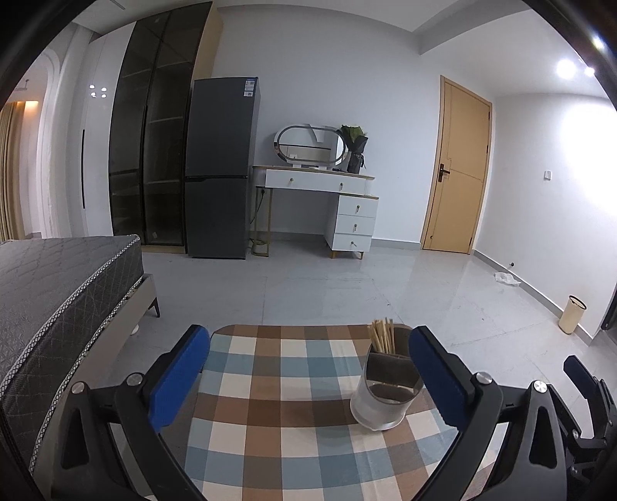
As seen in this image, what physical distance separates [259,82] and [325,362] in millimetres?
2266

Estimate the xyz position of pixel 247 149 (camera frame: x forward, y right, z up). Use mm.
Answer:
(1483, -420, 787)

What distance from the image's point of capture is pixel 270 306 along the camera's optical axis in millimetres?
1304

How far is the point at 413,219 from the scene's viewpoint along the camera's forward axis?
2.440 metres

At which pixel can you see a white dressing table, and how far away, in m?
(316, 181), 1.681 m

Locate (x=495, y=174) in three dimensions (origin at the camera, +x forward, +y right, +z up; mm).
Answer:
(2185, 2404, 1144)

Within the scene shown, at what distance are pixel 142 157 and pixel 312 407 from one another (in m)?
2.026

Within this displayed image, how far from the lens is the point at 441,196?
7.726 ft

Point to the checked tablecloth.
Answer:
[278, 392]

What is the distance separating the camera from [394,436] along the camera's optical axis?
0.340m

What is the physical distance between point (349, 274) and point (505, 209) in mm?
2239

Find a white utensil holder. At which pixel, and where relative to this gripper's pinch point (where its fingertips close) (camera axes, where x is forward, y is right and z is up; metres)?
(384,392), offset (0.207, 0.126, -0.179)

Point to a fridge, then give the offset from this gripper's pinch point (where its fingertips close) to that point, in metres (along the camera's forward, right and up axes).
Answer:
[219,170], offset (1.381, -0.623, 0.689)

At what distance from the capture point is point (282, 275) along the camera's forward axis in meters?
1.664

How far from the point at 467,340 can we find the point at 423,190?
1.758 m

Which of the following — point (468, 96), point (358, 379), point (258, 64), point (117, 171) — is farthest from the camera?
point (468, 96)

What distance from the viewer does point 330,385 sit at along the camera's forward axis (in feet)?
1.509

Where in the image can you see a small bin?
[572,314]

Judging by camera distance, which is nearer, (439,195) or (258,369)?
(258,369)

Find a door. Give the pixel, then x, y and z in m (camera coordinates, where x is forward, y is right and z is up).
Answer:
(459,170), at (2.240, 1.790, 1.094)

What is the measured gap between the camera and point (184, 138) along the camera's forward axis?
1422mm

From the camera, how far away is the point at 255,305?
1.305 m

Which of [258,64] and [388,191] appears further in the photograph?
[388,191]
